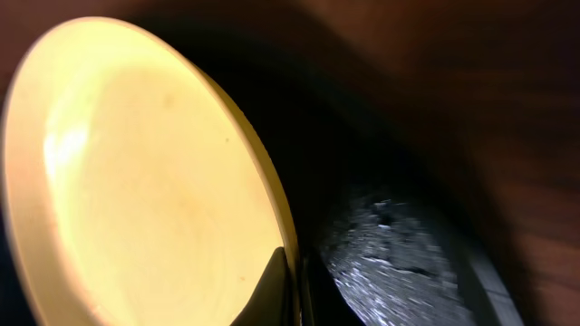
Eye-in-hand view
camera depth of the point at (91,120) ... 16.5 centimeters.
distance from the point at (53,267) to the point at (526,182) ... 25.5 centimeters.
greater camera distance (the point at (439,162), the point at (53,267)) ... The point at (53,267).
nearer of the point at (236,222) and the point at (526,182) ... The point at (526,182).
depth of the point at (439,282) ... 11.3 centimeters.
camera range to the point at (514,297) ... 10.6 centimeters.
measured distance the point at (439,282) to the point at (236,222) ... 8.5 centimeters.
